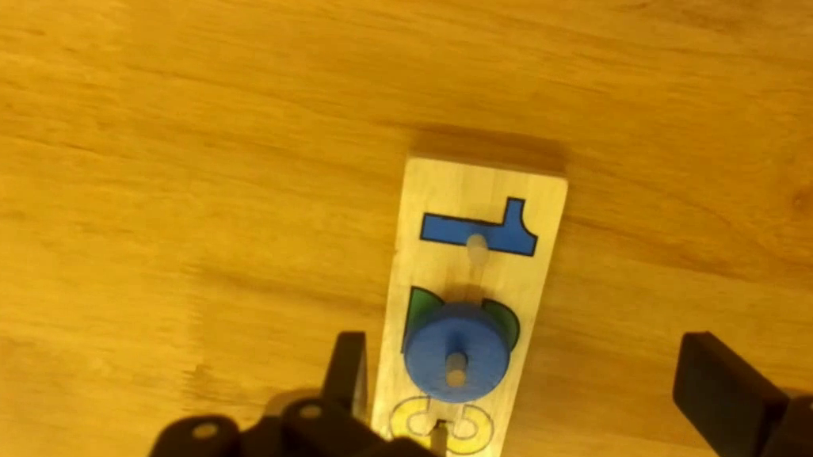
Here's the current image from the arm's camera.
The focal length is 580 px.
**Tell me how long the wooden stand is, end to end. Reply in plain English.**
Somewhere around 10.8 centimeters.

